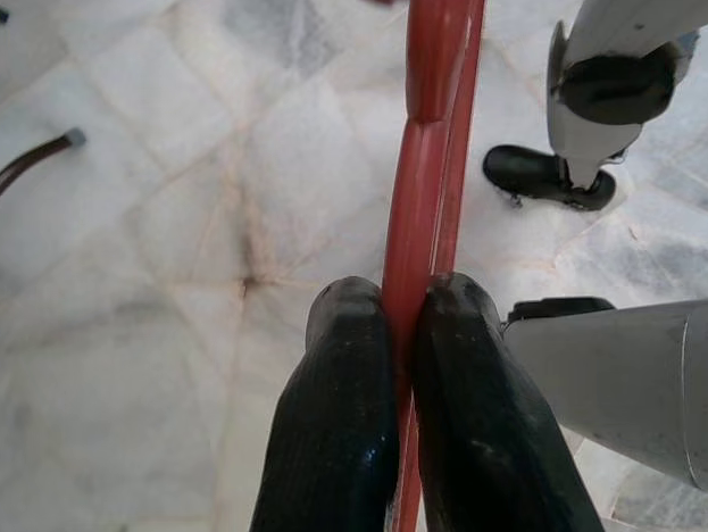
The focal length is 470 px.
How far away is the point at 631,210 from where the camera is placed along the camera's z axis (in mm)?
679

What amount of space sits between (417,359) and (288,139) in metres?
0.718

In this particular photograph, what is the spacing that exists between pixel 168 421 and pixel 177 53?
61.6 centimetres

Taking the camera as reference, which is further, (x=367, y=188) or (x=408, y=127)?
(x=367, y=188)

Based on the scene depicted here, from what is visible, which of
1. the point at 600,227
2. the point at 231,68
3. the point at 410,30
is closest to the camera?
the point at 410,30

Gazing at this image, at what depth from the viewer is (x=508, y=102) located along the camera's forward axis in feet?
2.316

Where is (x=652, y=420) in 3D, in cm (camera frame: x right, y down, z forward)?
(13.4, 6.9, 20.5)

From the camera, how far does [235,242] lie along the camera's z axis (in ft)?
2.466

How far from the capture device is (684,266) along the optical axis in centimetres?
66.8

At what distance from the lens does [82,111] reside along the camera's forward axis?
82.2 cm

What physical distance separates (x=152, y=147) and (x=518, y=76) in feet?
1.985

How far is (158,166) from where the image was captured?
0.780 m

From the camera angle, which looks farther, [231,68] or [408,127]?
[231,68]

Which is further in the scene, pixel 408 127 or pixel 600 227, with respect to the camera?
pixel 600 227

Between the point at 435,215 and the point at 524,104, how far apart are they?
0.706 meters

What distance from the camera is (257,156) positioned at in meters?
0.754

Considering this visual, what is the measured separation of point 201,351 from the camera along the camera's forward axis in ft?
2.471

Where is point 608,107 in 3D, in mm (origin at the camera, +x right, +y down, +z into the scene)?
(191, -119, 342)

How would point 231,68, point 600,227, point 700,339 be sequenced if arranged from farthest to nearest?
point 231,68 > point 600,227 > point 700,339

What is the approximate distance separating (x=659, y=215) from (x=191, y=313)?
0.738 meters

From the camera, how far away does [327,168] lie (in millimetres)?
739

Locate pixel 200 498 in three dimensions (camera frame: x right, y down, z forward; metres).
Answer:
(-0.248, 0.377, 0.748)

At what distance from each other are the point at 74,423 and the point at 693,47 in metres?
0.969
